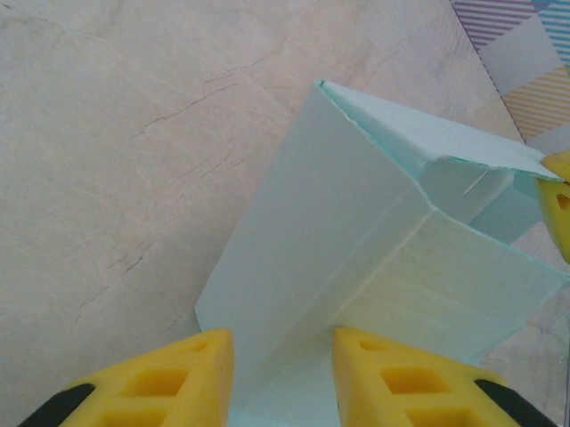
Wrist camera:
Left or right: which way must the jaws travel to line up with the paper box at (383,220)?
right
